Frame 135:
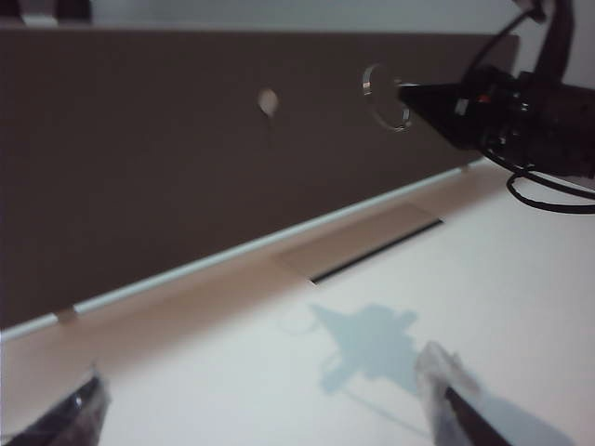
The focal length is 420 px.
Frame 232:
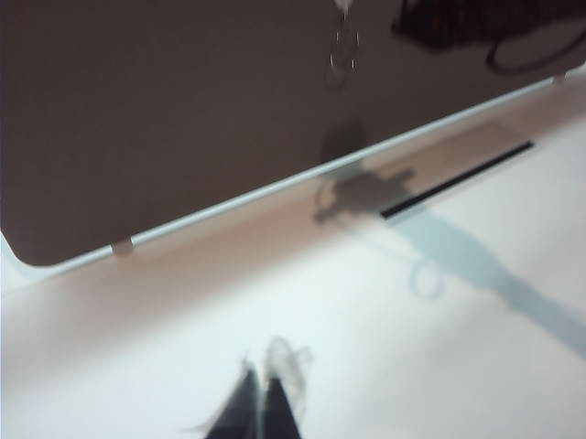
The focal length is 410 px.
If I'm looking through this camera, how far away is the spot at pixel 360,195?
approximately 0.619 metres
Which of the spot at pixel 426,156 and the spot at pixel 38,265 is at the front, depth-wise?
the spot at pixel 38,265
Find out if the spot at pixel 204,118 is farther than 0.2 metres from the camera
yes
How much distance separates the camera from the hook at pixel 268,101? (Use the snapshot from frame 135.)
approximately 0.611 metres
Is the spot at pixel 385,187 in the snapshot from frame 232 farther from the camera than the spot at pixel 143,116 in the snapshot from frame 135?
yes
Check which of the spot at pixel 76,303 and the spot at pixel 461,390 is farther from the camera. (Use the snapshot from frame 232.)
the spot at pixel 76,303
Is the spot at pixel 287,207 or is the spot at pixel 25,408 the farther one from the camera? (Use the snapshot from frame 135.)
the spot at pixel 287,207
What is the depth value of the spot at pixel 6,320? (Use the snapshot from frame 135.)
approximately 0.495 metres
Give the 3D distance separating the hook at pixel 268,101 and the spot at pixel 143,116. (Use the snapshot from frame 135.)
approximately 0.184 metres
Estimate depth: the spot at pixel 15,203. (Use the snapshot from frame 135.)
approximately 0.446 metres
